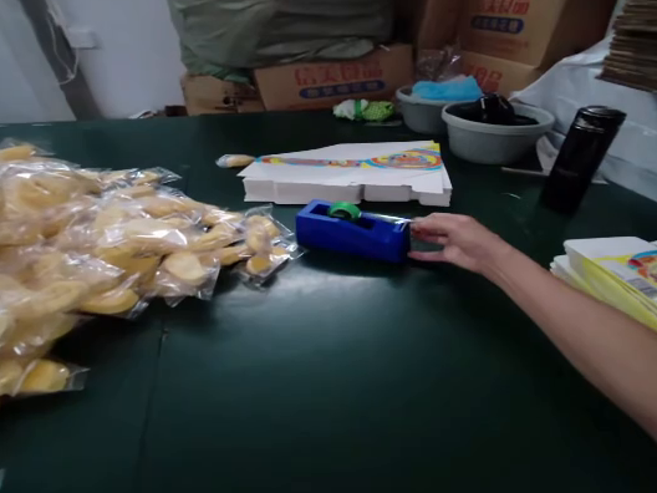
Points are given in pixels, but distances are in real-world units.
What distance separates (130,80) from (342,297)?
197.4cm

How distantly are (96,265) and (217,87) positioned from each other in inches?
49.02

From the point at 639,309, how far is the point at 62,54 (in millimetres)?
2210

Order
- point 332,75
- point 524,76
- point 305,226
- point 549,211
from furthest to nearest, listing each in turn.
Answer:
1. point 332,75
2. point 524,76
3. point 549,211
4. point 305,226

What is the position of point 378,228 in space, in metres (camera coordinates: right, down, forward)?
(0.064, -0.030, 0.496)

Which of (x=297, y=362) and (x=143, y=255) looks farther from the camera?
(x=143, y=255)

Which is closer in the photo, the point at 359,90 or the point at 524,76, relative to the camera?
the point at 524,76

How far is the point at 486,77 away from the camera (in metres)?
0.894

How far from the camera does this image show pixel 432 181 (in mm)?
621

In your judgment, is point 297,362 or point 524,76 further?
point 524,76

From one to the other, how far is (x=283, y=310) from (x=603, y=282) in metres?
0.349

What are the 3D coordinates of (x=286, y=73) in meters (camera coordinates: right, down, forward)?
(-0.125, -0.649, 1.025)

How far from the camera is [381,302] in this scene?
46.2cm

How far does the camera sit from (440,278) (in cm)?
48.5

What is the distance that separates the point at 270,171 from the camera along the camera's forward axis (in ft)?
2.214

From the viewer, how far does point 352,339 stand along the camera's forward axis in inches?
16.82

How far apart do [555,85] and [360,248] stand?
67.9 centimetres

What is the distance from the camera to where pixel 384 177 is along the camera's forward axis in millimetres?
635

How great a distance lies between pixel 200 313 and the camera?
0.469 m

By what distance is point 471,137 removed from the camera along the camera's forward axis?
28.68 inches

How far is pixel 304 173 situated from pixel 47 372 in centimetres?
45.0

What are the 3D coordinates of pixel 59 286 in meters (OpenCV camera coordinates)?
(-0.251, 0.046, 0.408)

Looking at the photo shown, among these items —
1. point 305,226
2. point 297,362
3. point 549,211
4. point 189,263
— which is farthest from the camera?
point 549,211
